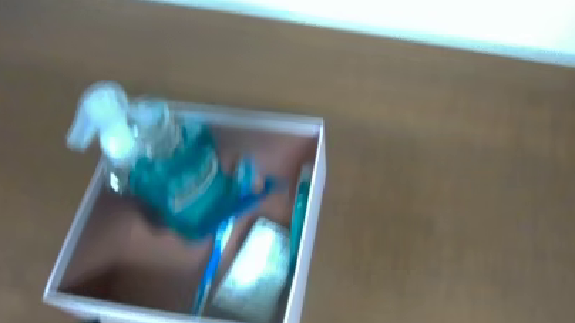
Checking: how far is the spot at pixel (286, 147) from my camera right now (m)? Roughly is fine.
0.47m.
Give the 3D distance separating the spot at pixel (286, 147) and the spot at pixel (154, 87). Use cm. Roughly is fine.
22cm.
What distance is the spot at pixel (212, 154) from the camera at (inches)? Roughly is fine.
16in.
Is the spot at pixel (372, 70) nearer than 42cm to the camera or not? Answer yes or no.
No.
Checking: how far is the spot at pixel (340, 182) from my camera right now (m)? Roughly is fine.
0.50m.
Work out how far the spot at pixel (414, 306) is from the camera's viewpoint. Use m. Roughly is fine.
0.42m.
